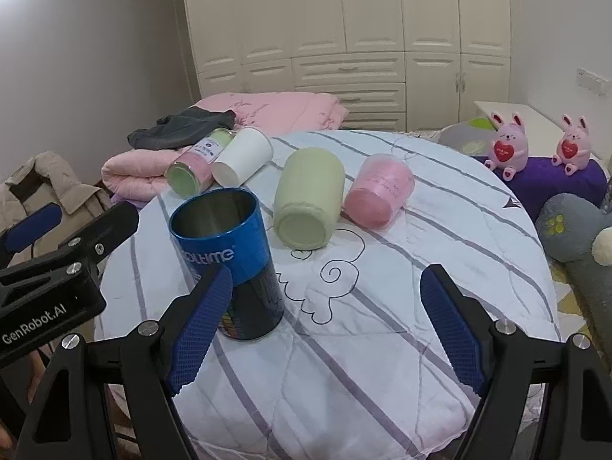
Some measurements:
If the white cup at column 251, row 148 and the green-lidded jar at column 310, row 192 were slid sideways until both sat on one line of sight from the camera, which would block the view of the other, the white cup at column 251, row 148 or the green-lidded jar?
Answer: the green-lidded jar
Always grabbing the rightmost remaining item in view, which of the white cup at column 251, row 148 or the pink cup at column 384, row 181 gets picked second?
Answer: the white cup
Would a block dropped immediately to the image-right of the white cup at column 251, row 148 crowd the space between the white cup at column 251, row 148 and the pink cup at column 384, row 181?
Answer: yes
